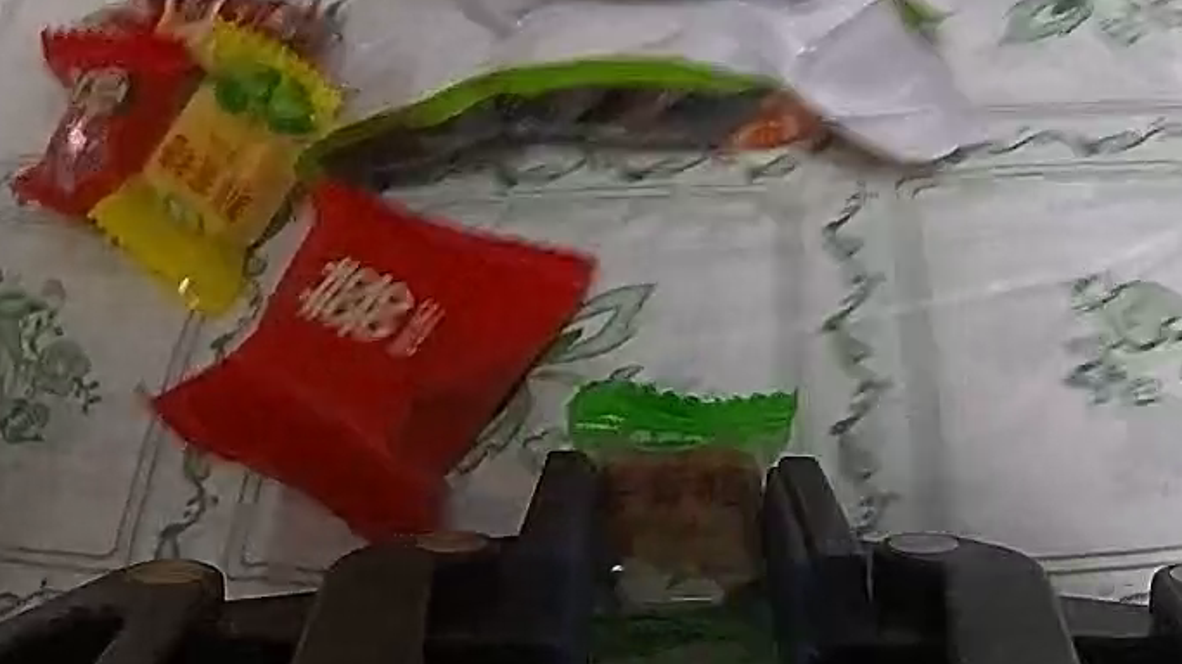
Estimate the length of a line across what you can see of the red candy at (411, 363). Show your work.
Physical size ≈ 3.6 cm
Opposite edges: (281, 280), (492, 415)
Size in the image = √((492 − 281)² + (415 − 280)²) = 250 px
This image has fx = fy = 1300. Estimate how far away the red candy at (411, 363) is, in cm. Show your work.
Distance from the camera = focal length × physical size / size in the image = 1300 × 3.6 / 250 = 18.7 cm
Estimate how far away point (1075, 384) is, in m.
0.184
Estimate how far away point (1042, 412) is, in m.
0.181
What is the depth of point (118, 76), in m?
0.225
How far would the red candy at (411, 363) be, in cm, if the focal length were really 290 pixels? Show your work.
Distance from the camera = focal length × physical size / size in the image = 290 × 3.6 / 250 = 4.2 cm
